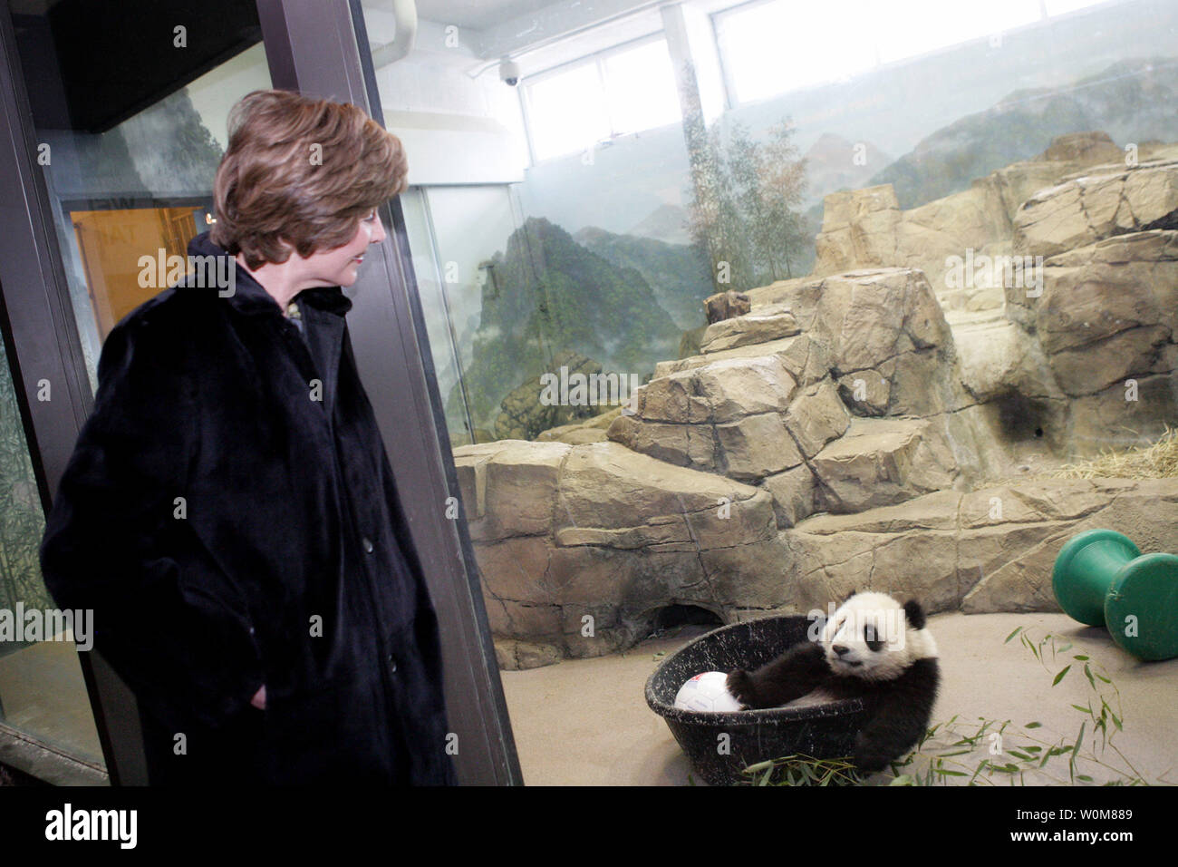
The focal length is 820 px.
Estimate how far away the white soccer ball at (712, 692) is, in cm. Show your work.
Edge pixels: (674, 706), (742, 706)
True size ≈ 16.2 cm
Size in pixels = 742 − 674 = 68 px
Depth = focal length × true size ÷ size in pixels = 820 × 16.2 ÷ 68 = 195.4 cm
